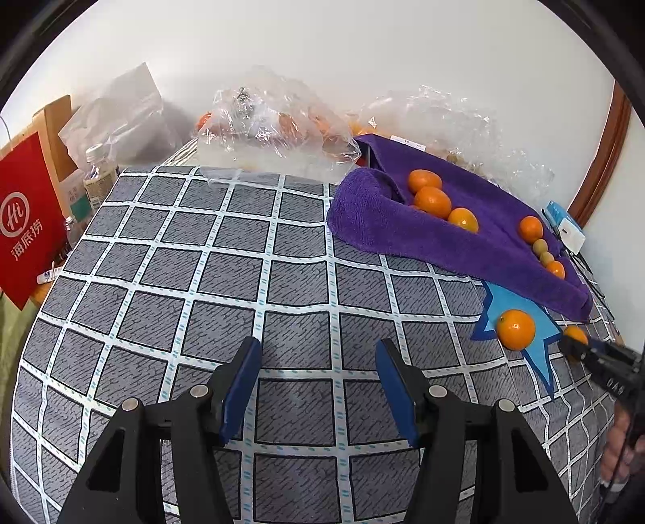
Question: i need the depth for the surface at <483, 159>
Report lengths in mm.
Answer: 337 mm.

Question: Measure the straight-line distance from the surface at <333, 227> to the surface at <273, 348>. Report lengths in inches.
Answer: 3.9 in.

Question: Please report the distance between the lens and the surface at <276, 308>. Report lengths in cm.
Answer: 13.8 cm.

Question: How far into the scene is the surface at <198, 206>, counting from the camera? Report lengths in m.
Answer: 0.178 m.

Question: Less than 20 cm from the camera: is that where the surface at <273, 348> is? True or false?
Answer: True.

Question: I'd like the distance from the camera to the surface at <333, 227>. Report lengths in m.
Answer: 0.181 m.

